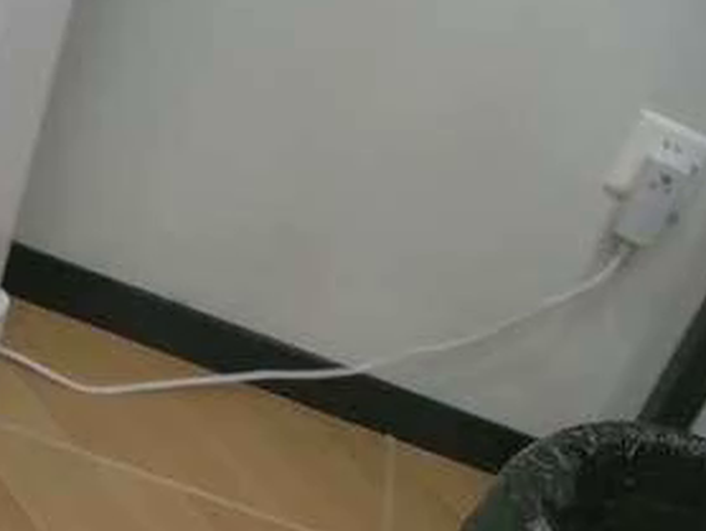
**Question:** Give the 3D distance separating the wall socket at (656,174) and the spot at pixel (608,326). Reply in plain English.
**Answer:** Between the wall socket at (656,174) and the spot at pixel (608,326), the distance is 17.5 cm.

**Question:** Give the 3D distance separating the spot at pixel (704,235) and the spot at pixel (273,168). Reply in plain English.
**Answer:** Between the spot at pixel (704,235) and the spot at pixel (273,168), the distance is 44.6 cm.

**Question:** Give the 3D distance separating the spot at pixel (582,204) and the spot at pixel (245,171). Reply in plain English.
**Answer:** Between the spot at pixel (582,204) and the spot at pixel (245,171), the distance is 34.3 cm.

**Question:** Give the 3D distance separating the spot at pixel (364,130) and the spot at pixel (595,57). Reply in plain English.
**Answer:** Between the spot at pixel (364,130) and the spot at pixel (595,57), the distance is 23.4 cm.

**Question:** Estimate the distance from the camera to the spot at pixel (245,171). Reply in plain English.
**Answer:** The spot at pixel (245,171) sits 103.3 cm from the camera.

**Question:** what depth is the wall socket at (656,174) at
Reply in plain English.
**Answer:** The z-distance from the camera to the wall socket at (656,174) is 98.0 cm.

